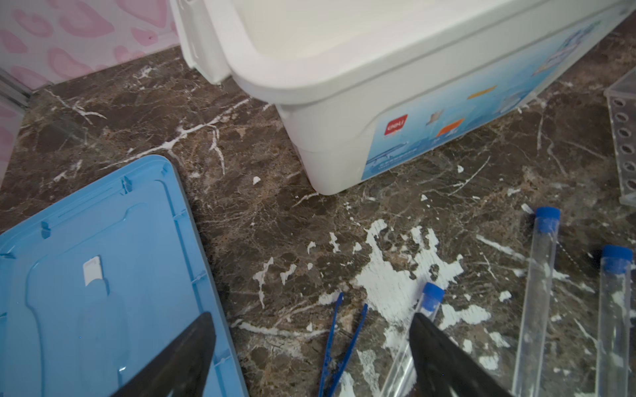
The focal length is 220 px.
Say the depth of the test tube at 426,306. 19.1 centimeters
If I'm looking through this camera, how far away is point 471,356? 18.5 centimeters
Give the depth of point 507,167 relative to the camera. 23.7 centimeters
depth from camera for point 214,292 21.5 centimeters
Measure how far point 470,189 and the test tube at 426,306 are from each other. 12.5 centimeters
